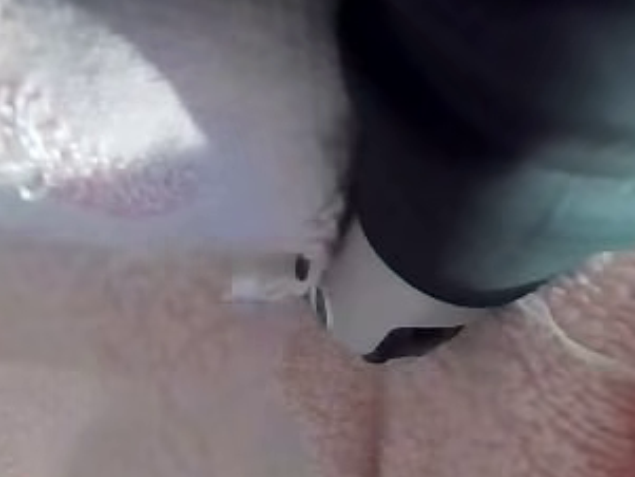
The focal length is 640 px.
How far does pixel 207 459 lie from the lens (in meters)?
0.13

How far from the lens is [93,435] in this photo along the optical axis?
0.14m

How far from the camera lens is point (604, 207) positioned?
0.214ft

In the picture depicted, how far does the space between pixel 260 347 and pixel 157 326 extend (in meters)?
0.02

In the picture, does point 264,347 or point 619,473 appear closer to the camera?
point 619,473

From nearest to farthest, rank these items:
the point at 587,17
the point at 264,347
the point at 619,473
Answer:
the point at 587,17 < the point at 619,473 < the point at 264,347

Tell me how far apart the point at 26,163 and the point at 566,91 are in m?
0.07

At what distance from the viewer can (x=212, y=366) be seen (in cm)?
13.7

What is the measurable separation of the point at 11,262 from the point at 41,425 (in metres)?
0.03

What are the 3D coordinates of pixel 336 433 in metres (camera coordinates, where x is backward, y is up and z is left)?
(-0.123, -0.037, -0.004)

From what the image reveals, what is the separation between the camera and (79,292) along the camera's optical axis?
5.55 inches

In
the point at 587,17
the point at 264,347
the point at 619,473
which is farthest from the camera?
the point at 264,347

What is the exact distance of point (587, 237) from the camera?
0.07 meters

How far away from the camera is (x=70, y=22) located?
8.4 cm

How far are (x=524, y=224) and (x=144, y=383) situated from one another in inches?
3.80

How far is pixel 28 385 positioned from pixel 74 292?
2.2 centimetres

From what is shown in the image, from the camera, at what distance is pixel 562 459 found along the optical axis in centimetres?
8.1

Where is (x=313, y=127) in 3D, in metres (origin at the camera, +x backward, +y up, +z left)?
(-0.087, 0.015, 0.001)

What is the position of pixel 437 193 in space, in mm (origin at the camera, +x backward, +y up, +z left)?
(-72, 5, -14)

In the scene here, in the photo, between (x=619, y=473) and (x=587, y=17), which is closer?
(x=587, y=17)

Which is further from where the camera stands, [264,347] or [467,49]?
[264,347]

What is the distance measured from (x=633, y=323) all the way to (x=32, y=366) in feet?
0.39

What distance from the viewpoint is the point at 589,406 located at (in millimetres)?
81
